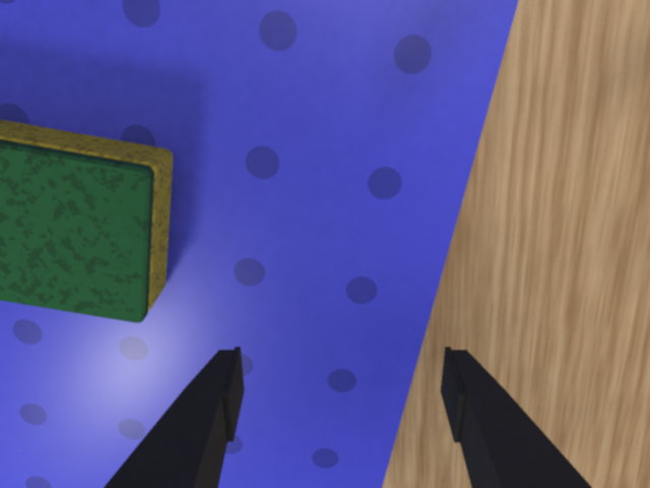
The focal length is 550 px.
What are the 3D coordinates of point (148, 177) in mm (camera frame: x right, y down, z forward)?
(-56, -21, 175)

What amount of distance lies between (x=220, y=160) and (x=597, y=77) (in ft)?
0.438

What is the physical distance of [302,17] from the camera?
0.590ft

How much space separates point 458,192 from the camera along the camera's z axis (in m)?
0.202

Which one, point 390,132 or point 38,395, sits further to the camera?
point 38,395

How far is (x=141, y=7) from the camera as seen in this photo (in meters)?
0.180

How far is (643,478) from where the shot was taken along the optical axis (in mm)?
256

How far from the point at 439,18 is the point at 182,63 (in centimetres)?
8.7

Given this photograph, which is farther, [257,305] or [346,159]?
[257,305]

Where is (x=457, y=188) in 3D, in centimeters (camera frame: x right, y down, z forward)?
(4.9, -2.0, 20.1)

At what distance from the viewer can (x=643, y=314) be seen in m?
0.221

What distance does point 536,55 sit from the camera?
183 millimetres

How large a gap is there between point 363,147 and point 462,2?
5.7 cm

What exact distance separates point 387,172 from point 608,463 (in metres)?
0.175

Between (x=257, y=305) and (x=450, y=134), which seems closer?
(x=450, y=134)

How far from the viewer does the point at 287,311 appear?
225mm

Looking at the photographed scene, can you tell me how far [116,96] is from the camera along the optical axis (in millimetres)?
192
